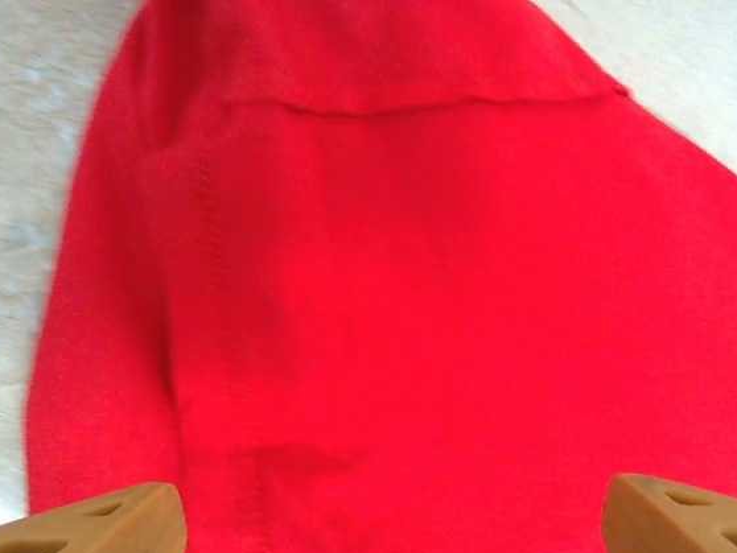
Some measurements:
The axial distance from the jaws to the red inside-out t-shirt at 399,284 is 7.2 centimeters.
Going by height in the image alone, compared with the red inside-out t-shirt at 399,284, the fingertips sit lower.
